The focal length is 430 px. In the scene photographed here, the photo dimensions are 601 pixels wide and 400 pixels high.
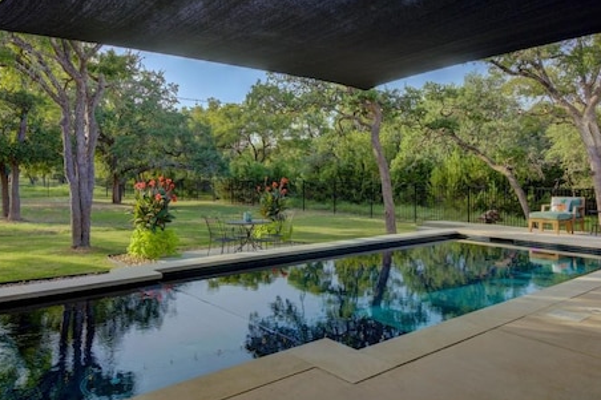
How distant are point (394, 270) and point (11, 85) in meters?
11.1

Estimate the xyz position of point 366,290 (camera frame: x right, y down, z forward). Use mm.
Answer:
(849, 1183, 5762)

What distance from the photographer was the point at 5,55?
6897mm

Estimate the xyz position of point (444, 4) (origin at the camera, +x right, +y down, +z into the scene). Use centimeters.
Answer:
(90, -124, 274)

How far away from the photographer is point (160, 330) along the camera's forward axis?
402 cm

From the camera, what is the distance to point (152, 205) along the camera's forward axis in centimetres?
686

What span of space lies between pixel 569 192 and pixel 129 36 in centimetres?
1431

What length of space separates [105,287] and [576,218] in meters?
9.39

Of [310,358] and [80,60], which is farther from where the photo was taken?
[80,60]

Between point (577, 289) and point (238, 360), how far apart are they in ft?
12.1

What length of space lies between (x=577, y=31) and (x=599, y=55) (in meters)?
8.43

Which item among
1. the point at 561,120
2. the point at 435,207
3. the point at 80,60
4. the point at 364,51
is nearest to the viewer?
the point at 364,51

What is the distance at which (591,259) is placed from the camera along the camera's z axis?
7394 mm

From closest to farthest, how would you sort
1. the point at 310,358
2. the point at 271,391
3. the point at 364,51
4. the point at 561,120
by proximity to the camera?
1. the point at 271,391
2. the point at 310,358
3. the point at 364,51
4. the point at 561,120

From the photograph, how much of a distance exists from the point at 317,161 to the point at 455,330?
1667 centimetres

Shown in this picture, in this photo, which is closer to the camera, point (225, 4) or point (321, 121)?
point (225, 4)

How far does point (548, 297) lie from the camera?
449 centimetres

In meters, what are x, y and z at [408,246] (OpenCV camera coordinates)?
(2.15, 0.92, 8.82)

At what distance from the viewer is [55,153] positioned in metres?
13.6

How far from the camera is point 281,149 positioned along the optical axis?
24019 mm

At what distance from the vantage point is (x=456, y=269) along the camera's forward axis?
6.98 metres

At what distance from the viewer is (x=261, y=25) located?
299 centimetres

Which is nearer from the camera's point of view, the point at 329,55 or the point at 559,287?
the point at 329,55
